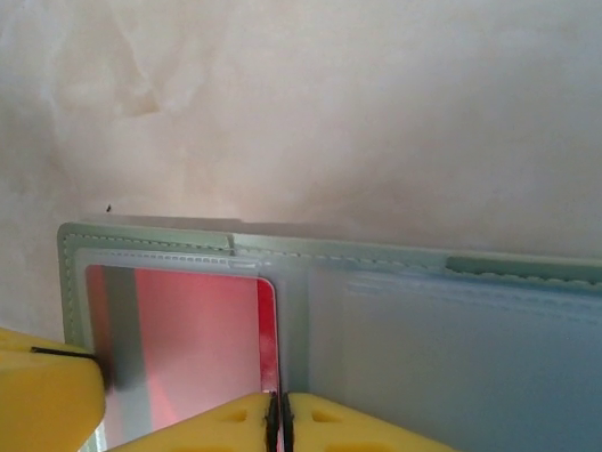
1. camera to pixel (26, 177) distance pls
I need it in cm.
roughly 12.6 cm
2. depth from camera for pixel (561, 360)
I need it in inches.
roughly 2.7 in
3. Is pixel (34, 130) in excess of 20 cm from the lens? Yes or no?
no
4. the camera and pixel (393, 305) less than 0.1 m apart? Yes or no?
yes
